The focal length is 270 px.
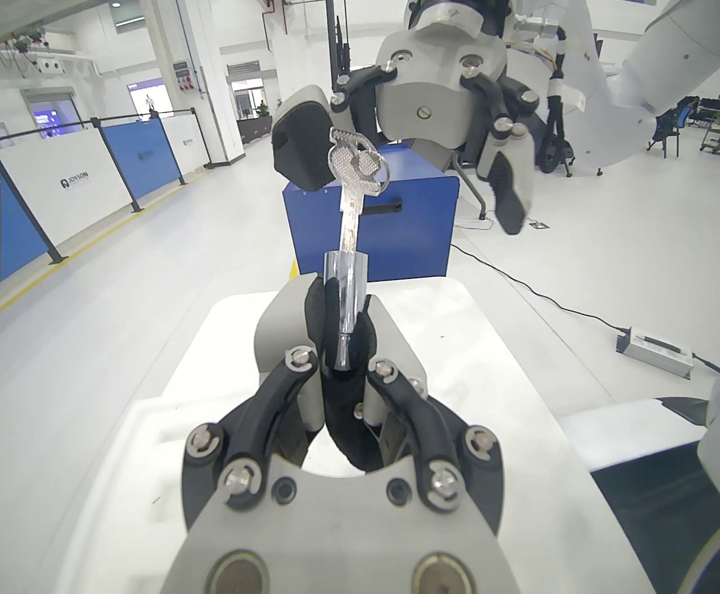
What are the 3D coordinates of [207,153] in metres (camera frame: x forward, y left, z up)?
(5.489, 2.871, 3.115)

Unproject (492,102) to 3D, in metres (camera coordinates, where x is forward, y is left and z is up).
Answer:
(0.126, -0.072, 0.098)

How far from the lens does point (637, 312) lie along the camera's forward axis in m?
1.338

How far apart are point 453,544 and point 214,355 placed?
53.9cm

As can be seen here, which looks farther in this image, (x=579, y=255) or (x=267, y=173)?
(x=267, y=173)

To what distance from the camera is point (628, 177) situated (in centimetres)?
306.1

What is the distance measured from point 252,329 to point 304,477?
21.33 inches

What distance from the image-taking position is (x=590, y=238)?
6.493 feet

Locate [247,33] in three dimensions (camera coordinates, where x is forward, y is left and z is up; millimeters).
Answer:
(4989, 1922, 5340)

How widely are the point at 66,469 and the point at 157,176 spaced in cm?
451.2

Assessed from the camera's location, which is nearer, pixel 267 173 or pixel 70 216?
pixel 70 216

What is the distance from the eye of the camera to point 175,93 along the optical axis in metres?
4.527

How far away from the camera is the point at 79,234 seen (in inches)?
111.69

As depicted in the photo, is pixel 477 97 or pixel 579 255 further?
pixel 579 255

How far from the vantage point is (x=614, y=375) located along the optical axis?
1.063 metres

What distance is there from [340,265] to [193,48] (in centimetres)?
602.7

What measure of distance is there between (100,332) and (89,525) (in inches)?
68.96

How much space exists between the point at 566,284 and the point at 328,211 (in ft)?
5.488

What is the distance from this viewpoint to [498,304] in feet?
4.908

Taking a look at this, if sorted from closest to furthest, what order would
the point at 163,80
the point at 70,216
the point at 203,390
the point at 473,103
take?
the point at 473,103, the point at 203,390, the point at 70,216, the point at 163,80

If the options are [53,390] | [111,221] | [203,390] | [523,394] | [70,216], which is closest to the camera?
[523,394]

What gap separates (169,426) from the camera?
363mm

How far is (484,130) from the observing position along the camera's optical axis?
13.8cm
